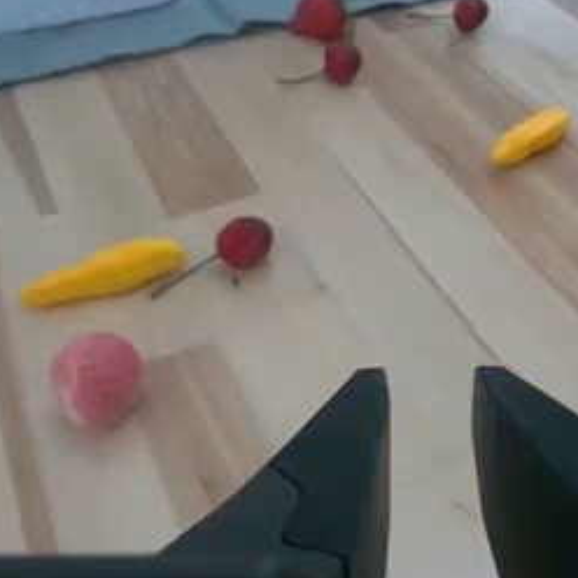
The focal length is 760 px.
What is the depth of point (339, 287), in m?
0.317
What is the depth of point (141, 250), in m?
0.305
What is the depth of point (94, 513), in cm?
23.9
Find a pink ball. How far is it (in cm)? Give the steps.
Location: (101, 364)
Opposite edges: (97, 334), (97, 427)
Size in the image = 427 − 334 = 93 px
Actual size ≈ 3.1 cm
Depth = focal length × actual size ÷ size in the image = 760 × 3.1 ÷ 93 = 25.3 cm
